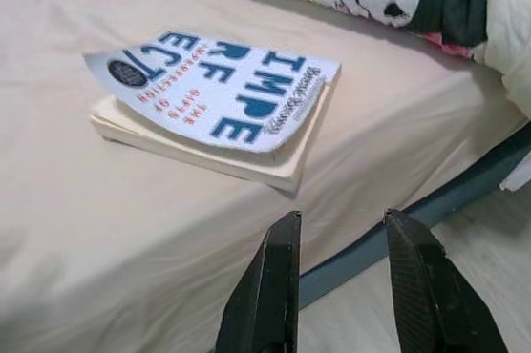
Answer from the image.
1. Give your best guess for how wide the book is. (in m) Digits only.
0.202
